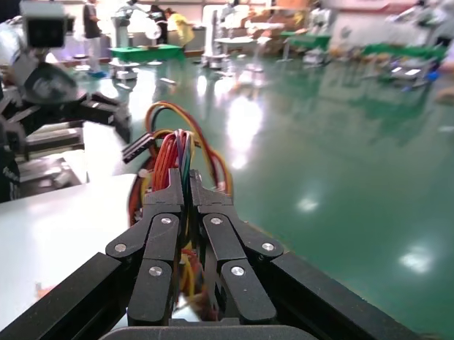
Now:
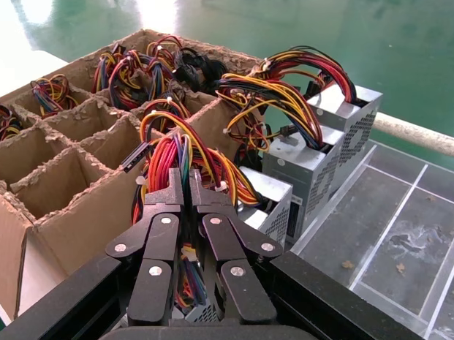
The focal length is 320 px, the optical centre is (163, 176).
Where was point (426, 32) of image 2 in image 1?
out of view
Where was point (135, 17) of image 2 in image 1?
[225, 141]
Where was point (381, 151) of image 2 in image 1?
out of view
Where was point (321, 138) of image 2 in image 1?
out of view
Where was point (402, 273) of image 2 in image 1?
out of view
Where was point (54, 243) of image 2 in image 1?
out of view
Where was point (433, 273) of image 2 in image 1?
out of view
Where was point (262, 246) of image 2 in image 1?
on the gripper
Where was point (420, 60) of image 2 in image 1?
out of view
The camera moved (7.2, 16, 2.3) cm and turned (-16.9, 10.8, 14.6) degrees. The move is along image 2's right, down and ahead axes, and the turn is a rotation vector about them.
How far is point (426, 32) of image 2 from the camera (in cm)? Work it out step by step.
In image 1: out of view, so can't triangulate
Depth by eye ≈ 238.5 cm
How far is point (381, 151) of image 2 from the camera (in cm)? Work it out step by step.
In image 1: out of view, so can't triangulate
Depth by eye ≈ 50.8 cm
